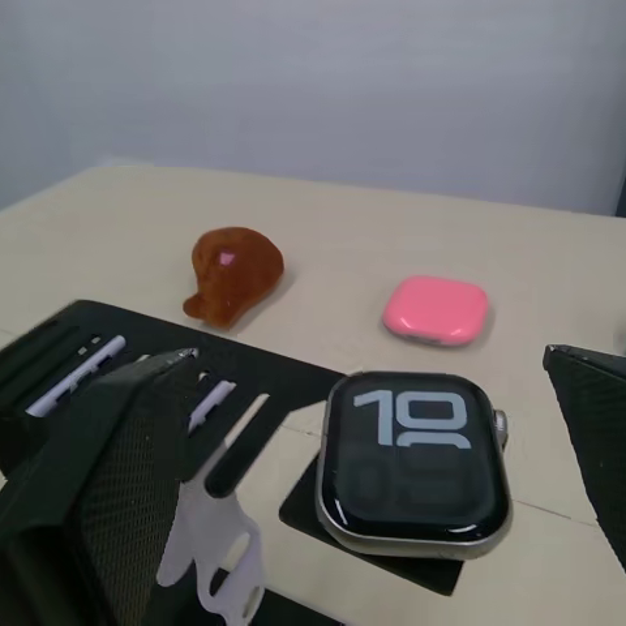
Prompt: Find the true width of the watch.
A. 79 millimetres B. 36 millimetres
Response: B

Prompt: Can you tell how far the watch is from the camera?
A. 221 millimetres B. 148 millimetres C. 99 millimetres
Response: C

